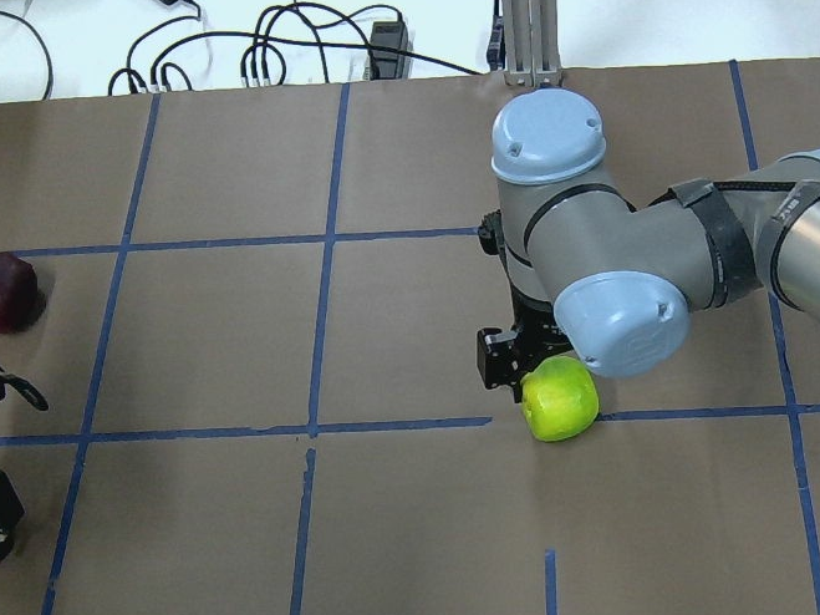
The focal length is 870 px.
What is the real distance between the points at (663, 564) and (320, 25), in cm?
91.5
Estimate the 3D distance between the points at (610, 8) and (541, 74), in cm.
26.7
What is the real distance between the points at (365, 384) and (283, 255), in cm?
20.1
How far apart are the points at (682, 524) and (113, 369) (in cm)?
62.5
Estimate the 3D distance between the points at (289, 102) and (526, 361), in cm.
53.6
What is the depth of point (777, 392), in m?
0.883
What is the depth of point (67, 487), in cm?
87.8
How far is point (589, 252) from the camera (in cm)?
54.3
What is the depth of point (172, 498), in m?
0.870
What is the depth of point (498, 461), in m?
0.867
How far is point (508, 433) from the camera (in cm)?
87.7
